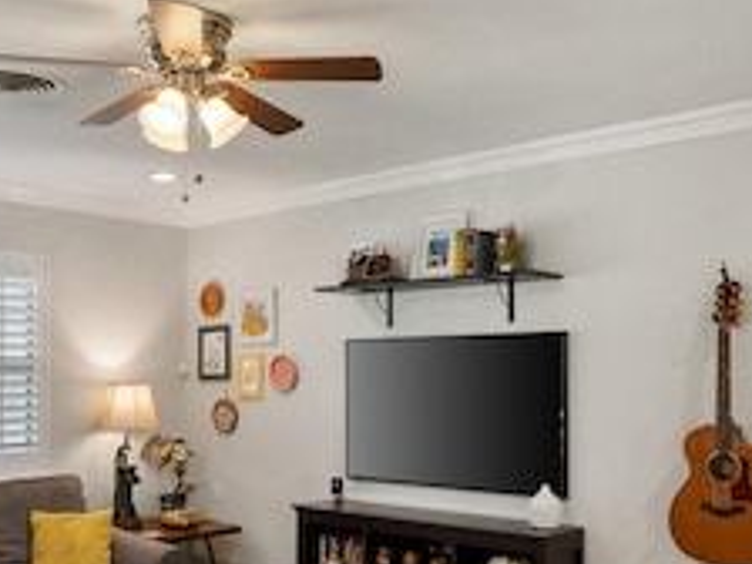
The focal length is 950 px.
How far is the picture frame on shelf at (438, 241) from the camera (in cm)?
442.0
